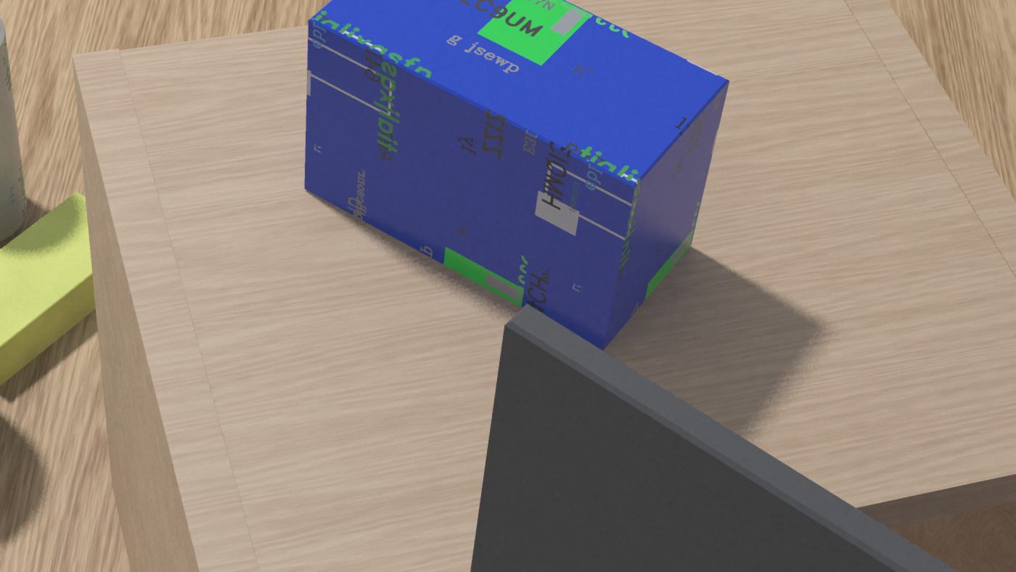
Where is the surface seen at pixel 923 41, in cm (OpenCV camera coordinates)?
(25.8, -15.2, 125.0)

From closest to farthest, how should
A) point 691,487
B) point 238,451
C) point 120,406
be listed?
point 691,487, point 238,451, point 120,406

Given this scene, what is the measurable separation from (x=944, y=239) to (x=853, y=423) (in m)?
0.099

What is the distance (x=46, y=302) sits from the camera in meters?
1.010

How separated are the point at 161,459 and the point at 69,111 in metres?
0.502

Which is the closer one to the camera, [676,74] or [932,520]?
[676,74]

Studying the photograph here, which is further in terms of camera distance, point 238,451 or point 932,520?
point 932,520

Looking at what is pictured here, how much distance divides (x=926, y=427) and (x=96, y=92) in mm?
327

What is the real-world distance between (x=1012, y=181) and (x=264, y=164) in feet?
1.903

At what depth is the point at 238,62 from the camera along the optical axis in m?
0.773

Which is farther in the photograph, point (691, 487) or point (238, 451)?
point (238, 451)

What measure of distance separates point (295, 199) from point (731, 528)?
344mm

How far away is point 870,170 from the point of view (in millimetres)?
765

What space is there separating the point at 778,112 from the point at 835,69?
0.038 meters

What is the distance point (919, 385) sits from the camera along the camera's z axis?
2.284ft

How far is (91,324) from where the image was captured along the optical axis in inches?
40.92

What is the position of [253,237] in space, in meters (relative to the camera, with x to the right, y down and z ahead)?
(-0.090, -0.017, 0.713)

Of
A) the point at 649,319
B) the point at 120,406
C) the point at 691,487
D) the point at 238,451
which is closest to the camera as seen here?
the point at 691,487

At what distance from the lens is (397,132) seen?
681 mm

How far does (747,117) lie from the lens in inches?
30.65

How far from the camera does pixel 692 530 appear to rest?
1.396 ft

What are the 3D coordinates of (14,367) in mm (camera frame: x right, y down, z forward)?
(-247, 41, 1009)

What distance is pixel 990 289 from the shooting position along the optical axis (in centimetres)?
73.0
